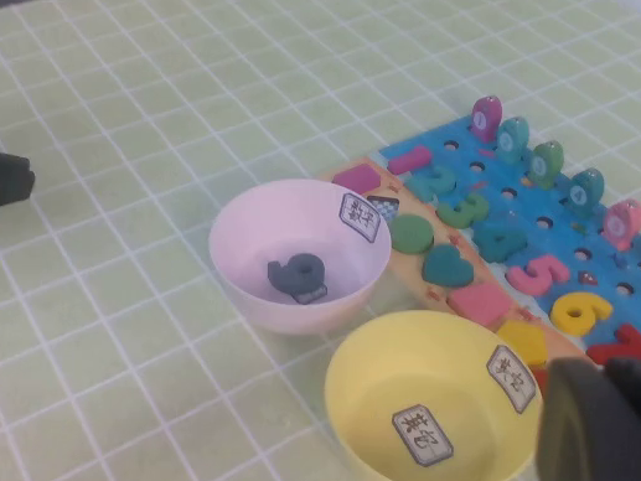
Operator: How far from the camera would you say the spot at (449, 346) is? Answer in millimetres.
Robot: 464
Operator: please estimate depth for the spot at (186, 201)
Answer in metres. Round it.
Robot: 0.59
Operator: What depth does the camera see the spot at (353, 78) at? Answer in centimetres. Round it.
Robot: 72
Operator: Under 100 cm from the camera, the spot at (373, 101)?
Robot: yes
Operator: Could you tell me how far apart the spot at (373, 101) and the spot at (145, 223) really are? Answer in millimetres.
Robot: 250
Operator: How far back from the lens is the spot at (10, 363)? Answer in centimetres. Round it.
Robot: 48
